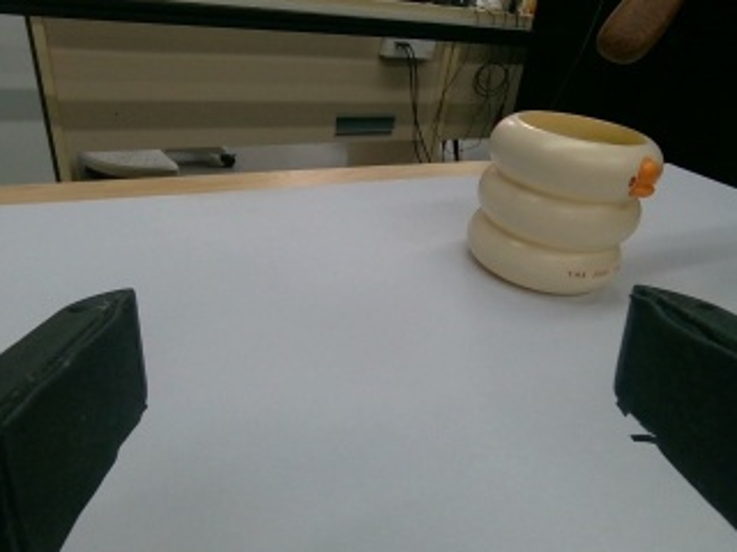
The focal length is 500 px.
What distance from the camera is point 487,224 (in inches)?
13.44

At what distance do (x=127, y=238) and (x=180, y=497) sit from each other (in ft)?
0.688

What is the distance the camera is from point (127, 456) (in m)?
0.184

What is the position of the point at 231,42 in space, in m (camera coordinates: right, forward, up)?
(-0.362, 1.287, 0.616)

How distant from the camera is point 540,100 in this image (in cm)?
156.8

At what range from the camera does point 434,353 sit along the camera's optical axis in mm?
267

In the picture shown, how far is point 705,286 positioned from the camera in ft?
1.242

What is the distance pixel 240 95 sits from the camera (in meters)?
1.381

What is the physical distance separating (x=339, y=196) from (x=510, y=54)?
60.00 inches

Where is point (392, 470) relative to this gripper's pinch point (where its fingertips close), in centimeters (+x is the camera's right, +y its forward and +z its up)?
(0.9, 8.4, -6.9)

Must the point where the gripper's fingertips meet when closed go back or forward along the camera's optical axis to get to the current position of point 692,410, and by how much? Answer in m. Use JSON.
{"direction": "back", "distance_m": 0.031}

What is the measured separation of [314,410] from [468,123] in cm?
171.8

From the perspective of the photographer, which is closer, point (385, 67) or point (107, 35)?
point (107, 35)

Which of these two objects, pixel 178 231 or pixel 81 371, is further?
pixel 178 231

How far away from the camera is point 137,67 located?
1217 mm

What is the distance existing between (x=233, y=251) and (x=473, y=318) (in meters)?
0.160

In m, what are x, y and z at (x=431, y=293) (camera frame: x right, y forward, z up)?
(0.039, 0.318, -0.011)

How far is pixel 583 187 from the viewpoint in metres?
0.294

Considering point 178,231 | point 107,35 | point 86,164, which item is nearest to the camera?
point 178,231

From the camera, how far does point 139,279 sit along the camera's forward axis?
28.7cm

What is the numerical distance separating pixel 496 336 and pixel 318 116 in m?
1.362

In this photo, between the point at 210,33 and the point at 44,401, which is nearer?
the point at 44,401

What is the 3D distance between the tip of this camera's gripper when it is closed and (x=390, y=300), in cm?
19.1

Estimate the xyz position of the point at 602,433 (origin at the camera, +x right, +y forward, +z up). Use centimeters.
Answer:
(10.5, 23.3, -7.1)

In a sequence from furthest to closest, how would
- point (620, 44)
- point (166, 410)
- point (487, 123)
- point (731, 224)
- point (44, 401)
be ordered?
point (487, 123), point (731, 224), point (620, 44), point (166, 410), point (44, 401)

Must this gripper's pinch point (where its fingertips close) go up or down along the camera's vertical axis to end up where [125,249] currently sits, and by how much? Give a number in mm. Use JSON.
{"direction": "up", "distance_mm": 25}

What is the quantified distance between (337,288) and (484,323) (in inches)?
3.53
